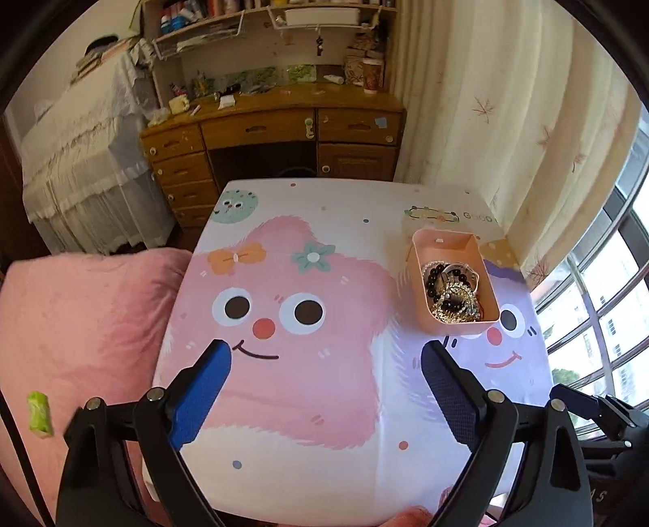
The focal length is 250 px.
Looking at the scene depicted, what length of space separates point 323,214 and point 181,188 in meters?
0.98

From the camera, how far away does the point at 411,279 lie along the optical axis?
39.6 cm

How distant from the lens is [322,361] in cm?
32.3

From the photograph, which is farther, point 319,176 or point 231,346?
point 319,176

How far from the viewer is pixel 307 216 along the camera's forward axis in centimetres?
48.7

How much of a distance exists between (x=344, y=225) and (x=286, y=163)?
0.70 m

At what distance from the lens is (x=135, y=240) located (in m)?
1.21

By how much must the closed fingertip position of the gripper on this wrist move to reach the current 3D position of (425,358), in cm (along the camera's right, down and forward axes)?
(5.0, 0.5, -2.2)

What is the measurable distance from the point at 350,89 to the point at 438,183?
0.73 meters

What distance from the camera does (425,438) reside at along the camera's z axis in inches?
10.02

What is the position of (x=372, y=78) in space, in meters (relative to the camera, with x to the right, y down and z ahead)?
(0.213, -0.859, 0.828)

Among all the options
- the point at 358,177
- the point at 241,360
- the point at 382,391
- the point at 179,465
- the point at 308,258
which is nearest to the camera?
the point at 179,465

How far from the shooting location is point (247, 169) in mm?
1080

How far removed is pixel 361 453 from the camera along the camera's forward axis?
250mm

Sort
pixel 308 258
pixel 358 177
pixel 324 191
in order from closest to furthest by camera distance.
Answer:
pixel 308 258
pixel 324 191
pixel 358 177

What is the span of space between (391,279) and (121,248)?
66.62 inches

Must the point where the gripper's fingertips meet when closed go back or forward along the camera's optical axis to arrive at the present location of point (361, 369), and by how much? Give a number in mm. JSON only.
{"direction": "forward", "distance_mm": 185}

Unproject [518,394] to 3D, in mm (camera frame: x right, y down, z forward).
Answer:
(308, 188, 269)

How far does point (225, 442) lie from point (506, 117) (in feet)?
2.59

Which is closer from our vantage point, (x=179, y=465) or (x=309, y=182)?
(x=179, y=465)

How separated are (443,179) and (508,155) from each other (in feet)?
0.65

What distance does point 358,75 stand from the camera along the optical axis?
0.95m

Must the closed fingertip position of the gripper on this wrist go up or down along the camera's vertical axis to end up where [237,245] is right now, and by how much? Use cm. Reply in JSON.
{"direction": "up", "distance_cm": 8.9}

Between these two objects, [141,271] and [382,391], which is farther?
[141,271]

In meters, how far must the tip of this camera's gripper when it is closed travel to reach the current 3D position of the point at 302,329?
0.23

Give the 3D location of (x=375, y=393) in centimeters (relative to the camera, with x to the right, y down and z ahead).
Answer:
(6.8, 15.5, 29.6)

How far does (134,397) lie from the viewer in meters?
0.40
